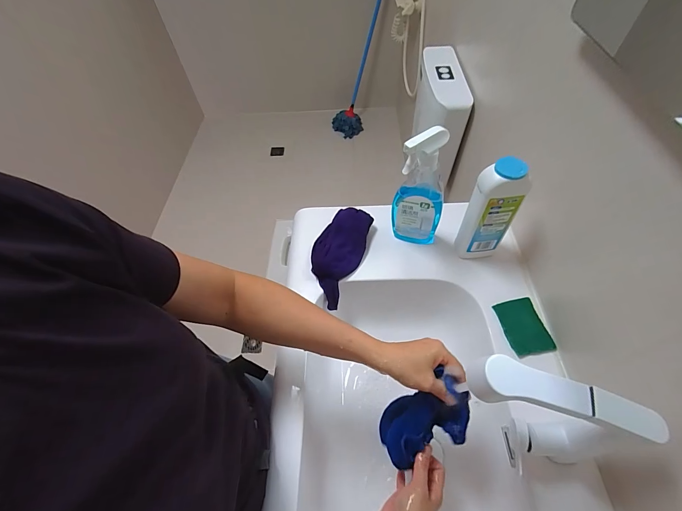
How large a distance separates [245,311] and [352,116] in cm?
209.1

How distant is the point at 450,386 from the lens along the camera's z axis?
0.421 m

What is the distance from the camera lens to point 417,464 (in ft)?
1.449

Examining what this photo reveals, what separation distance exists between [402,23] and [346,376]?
1720 mm

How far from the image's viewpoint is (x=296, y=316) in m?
0.427

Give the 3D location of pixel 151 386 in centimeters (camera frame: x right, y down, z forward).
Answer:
(-14.3, 9.9, 24.3)

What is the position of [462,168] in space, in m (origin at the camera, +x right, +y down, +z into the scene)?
(0.388, -0.278, 1.021)

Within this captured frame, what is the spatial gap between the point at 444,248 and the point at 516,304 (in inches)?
6.83

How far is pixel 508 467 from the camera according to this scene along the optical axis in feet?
1.730

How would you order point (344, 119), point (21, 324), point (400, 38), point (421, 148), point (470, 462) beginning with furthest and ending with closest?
point (344, 119)
point (400, 38)
point (470, 462)
point (421, 148)
point (21, 324)

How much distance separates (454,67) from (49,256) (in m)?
1.087

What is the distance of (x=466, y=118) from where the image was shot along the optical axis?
0.891 metres

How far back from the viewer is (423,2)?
1416 millimetres

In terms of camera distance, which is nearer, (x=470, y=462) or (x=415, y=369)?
(x=415, y=369)

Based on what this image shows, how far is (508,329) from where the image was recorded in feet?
1.884

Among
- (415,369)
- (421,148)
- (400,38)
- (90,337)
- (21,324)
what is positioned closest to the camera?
(21,324)

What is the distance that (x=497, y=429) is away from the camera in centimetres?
55.0

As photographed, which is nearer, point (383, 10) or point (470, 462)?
point (470, 462)

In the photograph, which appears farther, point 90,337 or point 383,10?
point 383,10

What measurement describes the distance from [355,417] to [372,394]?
0.053 metres

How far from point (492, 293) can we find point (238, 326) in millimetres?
463

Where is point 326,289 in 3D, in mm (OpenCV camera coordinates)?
(-28, 68, 642)

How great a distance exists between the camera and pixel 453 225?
0.764 meters
